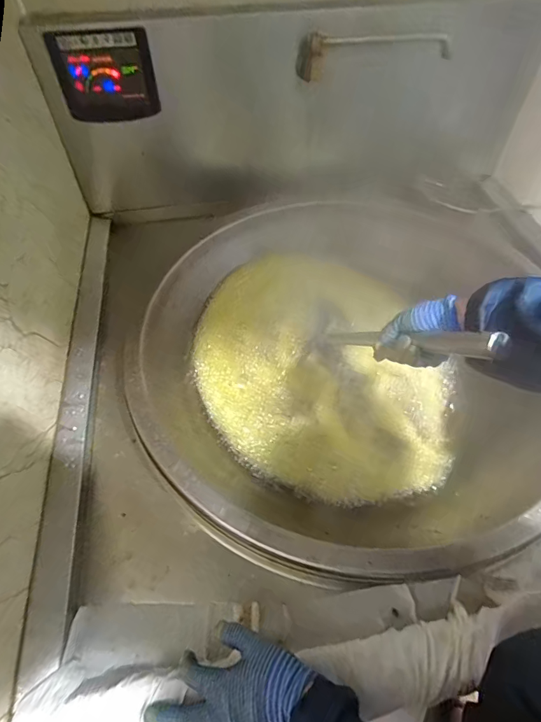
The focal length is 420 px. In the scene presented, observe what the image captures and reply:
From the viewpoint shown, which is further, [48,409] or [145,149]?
[145,149]

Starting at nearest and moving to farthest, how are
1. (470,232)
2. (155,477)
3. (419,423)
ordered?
1. (155,477)
2. (419,423)
3. (470,232)

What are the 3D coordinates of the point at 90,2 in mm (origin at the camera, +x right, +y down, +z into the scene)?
(-340, -675, 786)

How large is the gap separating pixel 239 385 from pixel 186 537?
0.311m

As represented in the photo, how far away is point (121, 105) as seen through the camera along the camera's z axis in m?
0.829

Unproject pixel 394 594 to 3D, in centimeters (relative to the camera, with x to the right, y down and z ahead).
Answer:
(15.6, 29.4, 52.7)

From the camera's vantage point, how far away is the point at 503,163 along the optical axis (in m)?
1.169

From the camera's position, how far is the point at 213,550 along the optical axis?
1.830 ft

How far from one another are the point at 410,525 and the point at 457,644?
166 millimetres

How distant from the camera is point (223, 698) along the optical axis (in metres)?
0.398

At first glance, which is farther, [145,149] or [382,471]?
[145,149]

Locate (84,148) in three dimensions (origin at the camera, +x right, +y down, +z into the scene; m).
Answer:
(-0.472, -0.538, 1.059)

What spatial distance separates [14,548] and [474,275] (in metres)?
0.918

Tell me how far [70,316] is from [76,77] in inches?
17.75

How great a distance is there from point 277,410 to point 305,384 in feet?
0.260

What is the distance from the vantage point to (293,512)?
0.611 m

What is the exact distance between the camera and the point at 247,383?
814 millimetres

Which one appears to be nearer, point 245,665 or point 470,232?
point 245,665

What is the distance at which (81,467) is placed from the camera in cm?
60.3

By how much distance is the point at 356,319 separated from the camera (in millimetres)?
915

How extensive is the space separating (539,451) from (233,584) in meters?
0.494

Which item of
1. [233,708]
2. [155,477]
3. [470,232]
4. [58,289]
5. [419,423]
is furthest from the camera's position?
[470,232]

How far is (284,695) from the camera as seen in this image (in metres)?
0.397
